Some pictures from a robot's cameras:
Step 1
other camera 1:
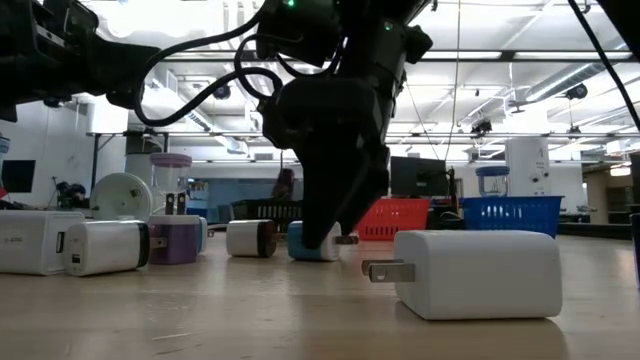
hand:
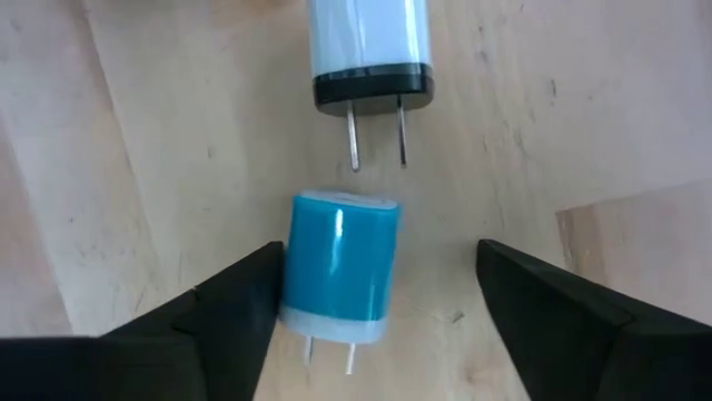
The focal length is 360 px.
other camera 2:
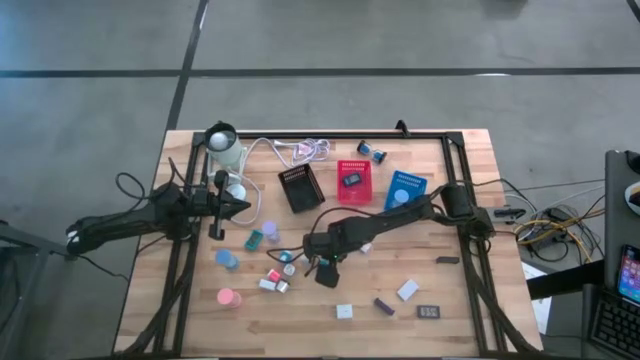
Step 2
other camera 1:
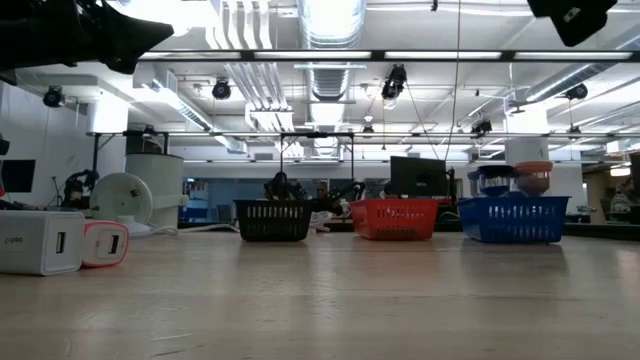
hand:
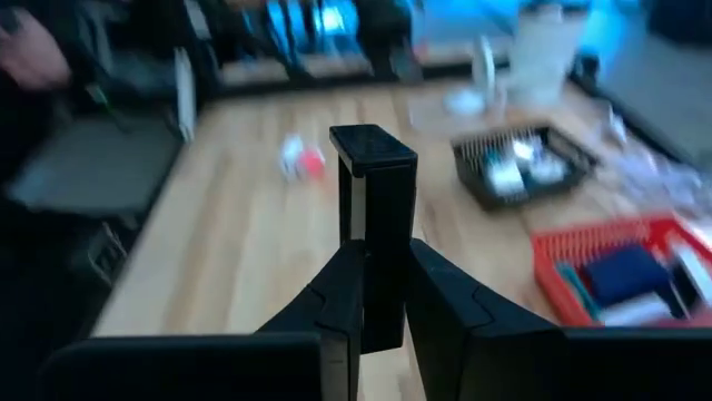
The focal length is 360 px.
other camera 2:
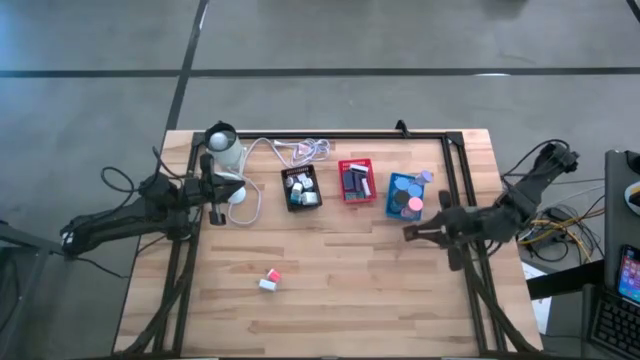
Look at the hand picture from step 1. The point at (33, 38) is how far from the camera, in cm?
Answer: Approximately 12.4cm
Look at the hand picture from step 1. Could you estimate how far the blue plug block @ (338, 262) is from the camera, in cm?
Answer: Approximately 8.4cm
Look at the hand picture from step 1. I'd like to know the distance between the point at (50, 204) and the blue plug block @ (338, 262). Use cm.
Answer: Approximately 11.9cm
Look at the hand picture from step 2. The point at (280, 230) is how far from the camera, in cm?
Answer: Approximately 46.5cm
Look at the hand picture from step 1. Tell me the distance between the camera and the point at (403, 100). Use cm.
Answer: Approximately 8.7cm
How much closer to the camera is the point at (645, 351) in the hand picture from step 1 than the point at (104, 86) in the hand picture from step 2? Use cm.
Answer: 69.4cm
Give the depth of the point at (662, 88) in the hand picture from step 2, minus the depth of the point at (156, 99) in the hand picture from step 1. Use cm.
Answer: 209.6cm
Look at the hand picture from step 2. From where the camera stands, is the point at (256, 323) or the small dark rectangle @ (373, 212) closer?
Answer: The small dark rectangle @ (373, 212)
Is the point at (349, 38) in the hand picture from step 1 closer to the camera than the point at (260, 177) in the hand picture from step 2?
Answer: Yes
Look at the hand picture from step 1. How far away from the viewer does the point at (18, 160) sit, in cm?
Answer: Approximately 13.2cm
